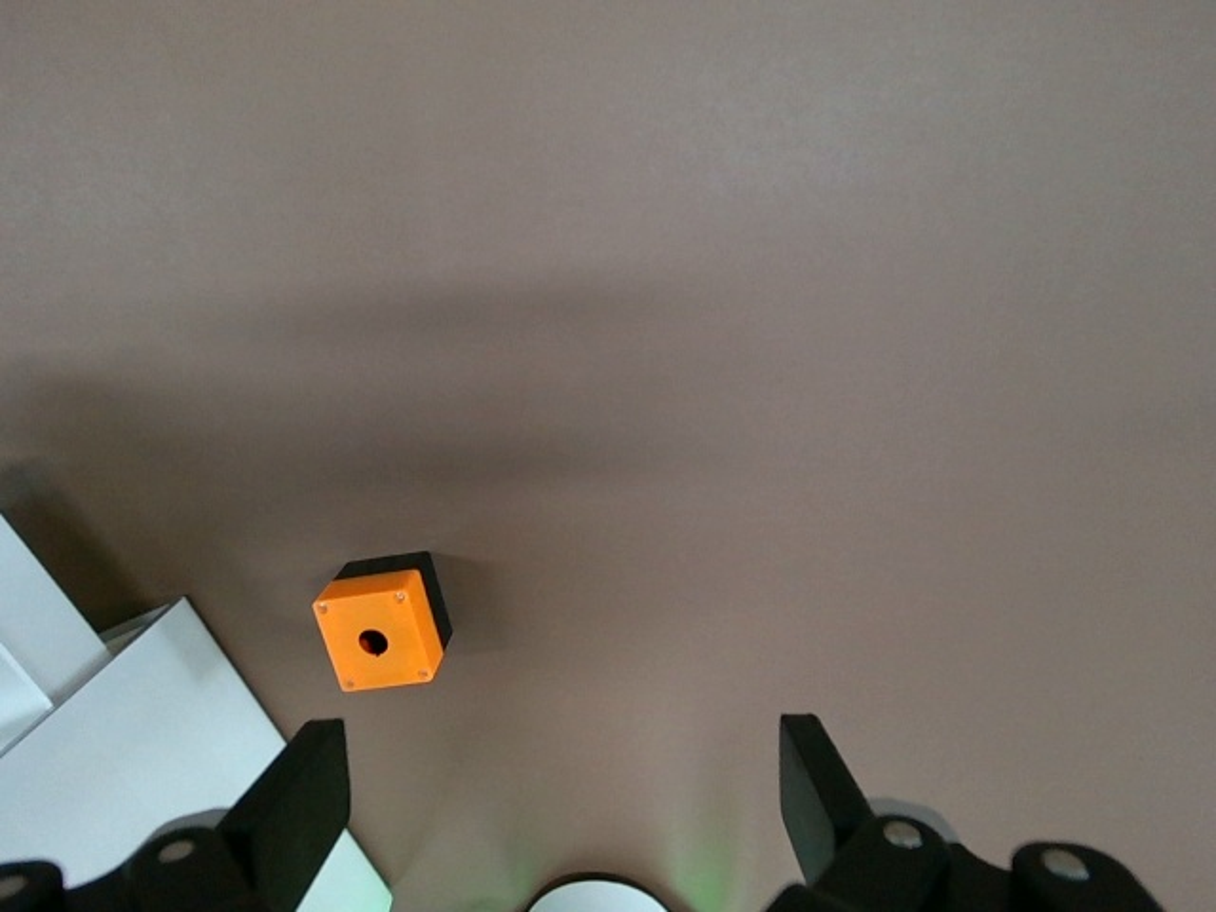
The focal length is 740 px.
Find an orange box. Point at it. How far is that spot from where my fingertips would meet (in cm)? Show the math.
Where the fingertips would meet: pixel (564, 726), depth: about 16.4 cm
Orange box: pixel (382, 612), depth: about 52.5 cm
Ahead = object depth - fingertip depth = 52.5 - 16.4 = 36.1 cm
Right of the fingertips: about -15.3 cm
Down from the fingertips: about 5.0 cm
Straight-line distance = sqrt(ahead^2 + right^2 + down^2) = sqrt(36.1^2 + (-15.3)^2 + 5.0^2) = 39.5 cm
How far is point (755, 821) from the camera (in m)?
0.649
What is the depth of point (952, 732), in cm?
60.8
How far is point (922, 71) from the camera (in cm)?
44.8
